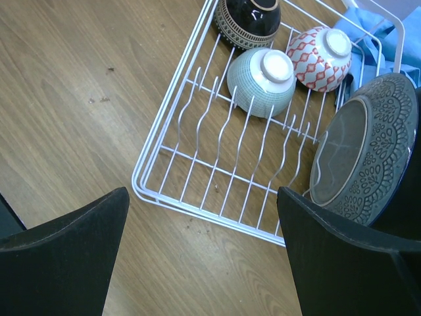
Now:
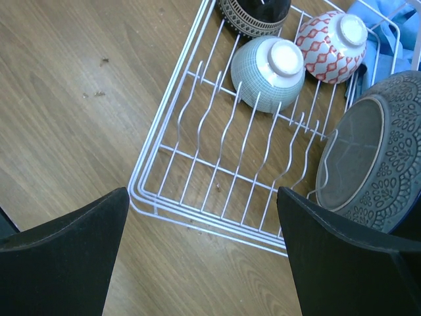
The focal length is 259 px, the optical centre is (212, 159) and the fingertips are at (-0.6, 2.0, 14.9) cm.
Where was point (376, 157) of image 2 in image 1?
[362, 148]
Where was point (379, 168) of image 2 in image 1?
[365, 157]
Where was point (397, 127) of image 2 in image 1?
[379, 120]
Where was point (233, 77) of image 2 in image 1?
[229, 85]
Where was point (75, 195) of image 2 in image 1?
[80, 194]
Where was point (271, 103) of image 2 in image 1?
[265, 108]
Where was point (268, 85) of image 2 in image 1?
[262, 90]
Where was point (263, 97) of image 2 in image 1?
[257, 101]
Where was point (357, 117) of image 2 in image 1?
[345, 117]
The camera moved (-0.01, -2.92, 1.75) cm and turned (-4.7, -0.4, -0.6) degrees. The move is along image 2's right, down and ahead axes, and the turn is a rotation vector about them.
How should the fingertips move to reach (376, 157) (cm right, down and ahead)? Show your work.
Match in image 1: (362, 148)
Lens distortion: small
Without the rotation = (362, 148) rotated by (4.7, 0.4, 0.6) degrees = (366, 128)
Disparity in y = 128 - 157 = -29 px
Pixels from centre = 128 - 159 = -31 px
Depth = (focal length * move down - pixels from centre * move ahead) / disparity = (259 * (-2.92) - (-31) * 1.75) / (-29) = (-756.28 - (-54.25)) / (-29) = -702.03 / (-29) = 24.2 cm
Right of the camera ≈ 15.6 cm
Down from the camera ≈ -0.2 cm
From the fingertips = (right, down, depth) - fingertips = (15.6, -0.2, 24.2) - (-0.6, 2.0, 14.9) = (16.2, -2.2, 9.3) cm
Between the fingers? no
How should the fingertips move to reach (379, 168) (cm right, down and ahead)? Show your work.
Match in image 1: (365, 157)
Lens distortion: small
Without the rotation = (365, 157) rotated by (4.7, 0.4, 0.6) degrees = (368, 137)
Disparity in y = 137 - 168 = -31 px
Pixels from centre = 137 - 159 = -22 px
Depth = (focal length * move down - pixels from centre * move ahead) / disparity = (259 * (-2.92) - (-22) * 1.75) / (-31) = (-756.28 - (-38.5)) / (-31) = -717.78 / (-31) = 23.2 cm
Right of the camera ≈ 15.2 cm
Down from the camera ≈ 0.8 cm
From the fingertips = (right, down, depth) - fingertips = (15.2, 0.8, 23.2) - (-0.6, 2.0, 14.9) = (15.8, -1.2, 8.3) cm
Between the fingers? no
